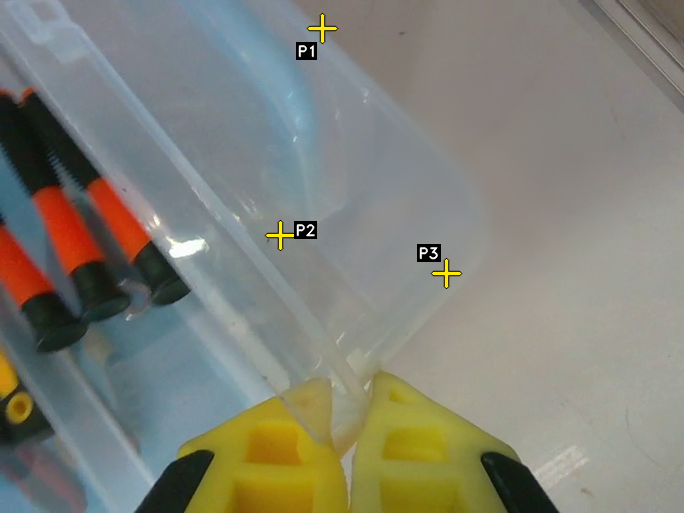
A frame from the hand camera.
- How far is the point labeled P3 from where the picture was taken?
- approx. 26.5 cm
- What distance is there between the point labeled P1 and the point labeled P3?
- approx. 19.3 cm
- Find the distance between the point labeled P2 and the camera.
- approx. 26.4 cm
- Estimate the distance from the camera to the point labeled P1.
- approx. 29.7 cm
